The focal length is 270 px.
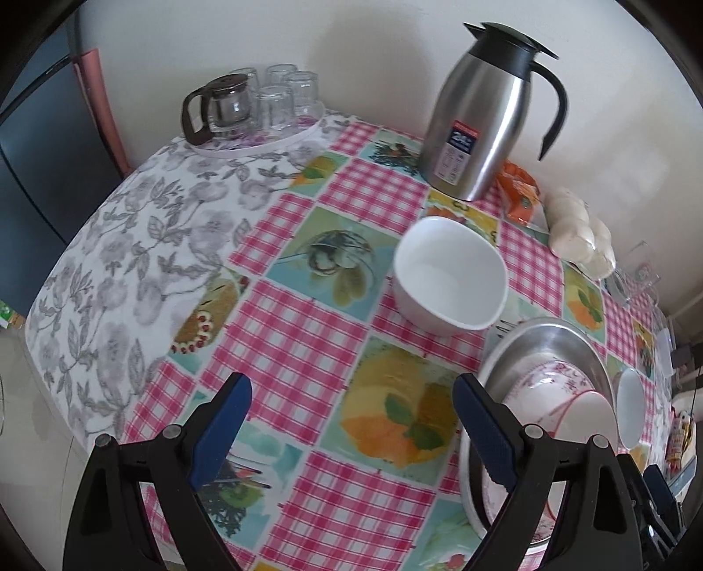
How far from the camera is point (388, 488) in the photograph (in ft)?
0.641

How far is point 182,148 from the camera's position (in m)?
0.376

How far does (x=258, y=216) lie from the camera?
0.311m

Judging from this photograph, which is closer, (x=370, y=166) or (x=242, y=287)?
(x=242, y=287)

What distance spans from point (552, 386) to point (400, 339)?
17.2cm

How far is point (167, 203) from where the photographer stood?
0.312 meters

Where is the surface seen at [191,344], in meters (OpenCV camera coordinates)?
(-0.158, 0.042, 0.234)

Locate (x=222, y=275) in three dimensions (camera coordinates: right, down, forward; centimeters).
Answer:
(-13.9, -2.9, 27.0)

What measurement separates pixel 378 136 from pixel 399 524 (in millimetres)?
549

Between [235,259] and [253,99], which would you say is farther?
[253,99]

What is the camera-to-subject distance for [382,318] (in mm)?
268

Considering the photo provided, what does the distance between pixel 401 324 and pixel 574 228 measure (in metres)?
0.312

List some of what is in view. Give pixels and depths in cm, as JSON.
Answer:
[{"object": "square white bowl", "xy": [448, 277], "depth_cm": 29.4}]

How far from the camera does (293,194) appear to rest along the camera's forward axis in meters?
0.330

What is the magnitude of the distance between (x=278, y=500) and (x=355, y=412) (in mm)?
108

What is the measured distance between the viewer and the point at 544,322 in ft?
0.700

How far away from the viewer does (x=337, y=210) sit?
0.324m

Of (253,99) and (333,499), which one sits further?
(253,99)
